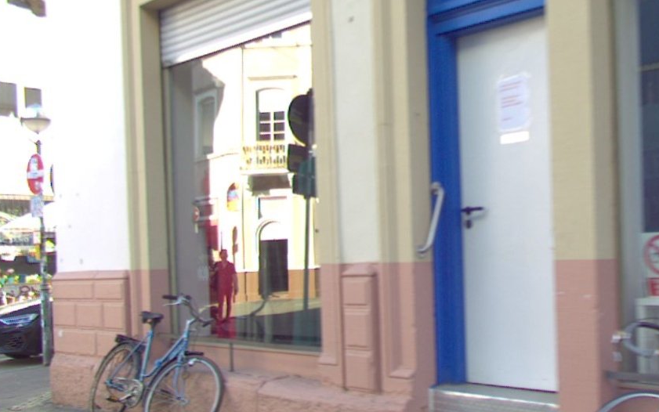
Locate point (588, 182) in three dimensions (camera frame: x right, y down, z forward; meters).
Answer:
(1.26, -0.12, 3.70)

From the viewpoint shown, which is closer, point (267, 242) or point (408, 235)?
point (408, 235)

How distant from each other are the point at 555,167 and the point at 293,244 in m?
3.19

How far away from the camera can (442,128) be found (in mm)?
4730

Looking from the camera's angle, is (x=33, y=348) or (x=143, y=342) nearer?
(x=143, y=342)

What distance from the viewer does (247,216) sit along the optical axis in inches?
261

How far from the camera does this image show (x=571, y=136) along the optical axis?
3.78m

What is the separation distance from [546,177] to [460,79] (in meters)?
0.86

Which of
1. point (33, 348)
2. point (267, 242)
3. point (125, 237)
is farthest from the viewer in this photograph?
point (33, 348)

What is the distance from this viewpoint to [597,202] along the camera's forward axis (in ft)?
11.9

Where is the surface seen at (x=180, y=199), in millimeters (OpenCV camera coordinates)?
(-1269, -42, 7045)

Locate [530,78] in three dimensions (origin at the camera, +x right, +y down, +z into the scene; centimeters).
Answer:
(116, -71, 444)

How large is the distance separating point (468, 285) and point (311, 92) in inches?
61.5

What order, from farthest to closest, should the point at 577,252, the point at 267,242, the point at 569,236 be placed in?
the point at 267,242, the point at 569,236, the point at 577,252

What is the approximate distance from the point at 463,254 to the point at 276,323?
224 centimetres

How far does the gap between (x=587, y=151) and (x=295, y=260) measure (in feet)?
12.1

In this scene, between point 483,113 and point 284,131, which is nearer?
point 483,113

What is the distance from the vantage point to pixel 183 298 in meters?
6.25

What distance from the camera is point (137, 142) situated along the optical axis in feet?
22.7

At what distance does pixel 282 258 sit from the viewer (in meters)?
6.53

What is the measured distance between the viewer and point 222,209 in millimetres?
7097

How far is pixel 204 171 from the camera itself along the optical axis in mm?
7325

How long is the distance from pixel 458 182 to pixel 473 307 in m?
0.75
